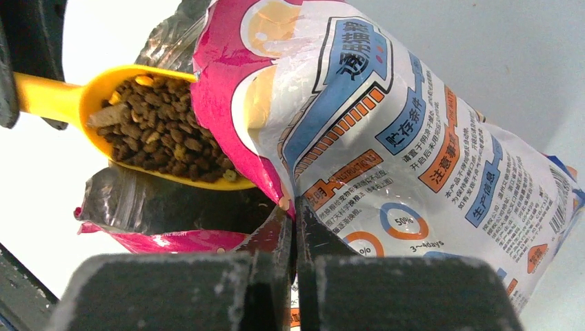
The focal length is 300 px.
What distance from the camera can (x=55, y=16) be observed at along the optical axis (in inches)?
7.84

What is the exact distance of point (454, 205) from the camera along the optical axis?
153mm

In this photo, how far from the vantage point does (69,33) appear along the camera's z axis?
373 millimetres

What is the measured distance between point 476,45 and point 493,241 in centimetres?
26.2

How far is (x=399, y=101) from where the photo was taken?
0.415ft

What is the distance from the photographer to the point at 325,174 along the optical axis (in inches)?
5.56

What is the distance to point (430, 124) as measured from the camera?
13.9 cm

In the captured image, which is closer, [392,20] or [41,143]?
[392,20]

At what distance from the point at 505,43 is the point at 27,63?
439 mm

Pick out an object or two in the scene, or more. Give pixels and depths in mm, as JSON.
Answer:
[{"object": "bag", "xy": [414, 131], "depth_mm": 135}]

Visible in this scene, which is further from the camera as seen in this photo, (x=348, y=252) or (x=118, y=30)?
(x=118, y=30)

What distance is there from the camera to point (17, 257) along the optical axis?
37.7 centimetres

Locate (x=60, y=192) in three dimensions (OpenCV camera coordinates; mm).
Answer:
(-298, 34, 373)

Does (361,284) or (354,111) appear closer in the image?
(361,284)

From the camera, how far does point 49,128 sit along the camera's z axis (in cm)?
37.5

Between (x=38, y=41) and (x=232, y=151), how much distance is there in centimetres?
17.5

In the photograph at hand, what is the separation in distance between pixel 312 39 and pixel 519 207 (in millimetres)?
153

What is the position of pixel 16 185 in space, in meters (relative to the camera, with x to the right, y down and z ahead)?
(-0.359, 0.025, 0.378)
